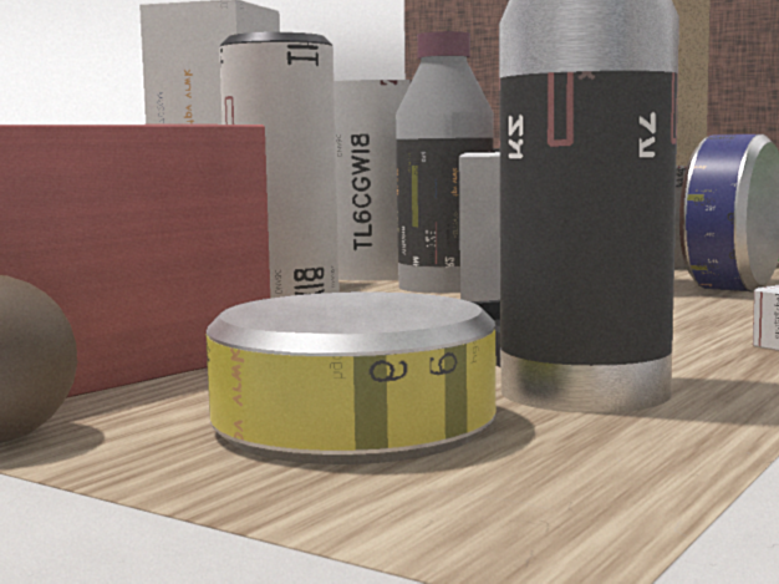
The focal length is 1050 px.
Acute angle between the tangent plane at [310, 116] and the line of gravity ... 0 deg
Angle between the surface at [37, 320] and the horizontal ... 60 deg
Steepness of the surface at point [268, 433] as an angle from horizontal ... 90 deg
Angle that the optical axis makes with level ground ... 8 deg
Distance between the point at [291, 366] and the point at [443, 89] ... 33.4 cm
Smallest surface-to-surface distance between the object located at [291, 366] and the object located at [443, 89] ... 23.2 cm
